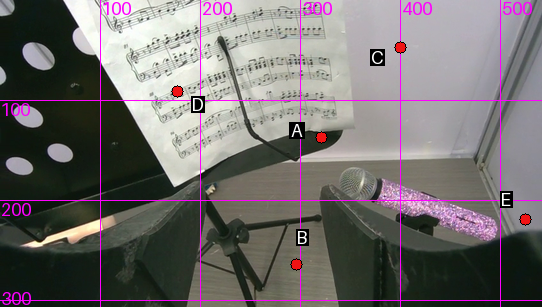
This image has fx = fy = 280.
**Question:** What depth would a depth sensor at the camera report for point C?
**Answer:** 24.5 inches

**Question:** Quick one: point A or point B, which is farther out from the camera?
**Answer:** point B

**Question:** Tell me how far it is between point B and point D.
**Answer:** 21.1 inches

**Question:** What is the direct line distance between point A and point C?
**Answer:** 18.5 inches

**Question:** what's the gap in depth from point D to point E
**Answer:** 12.7 inches

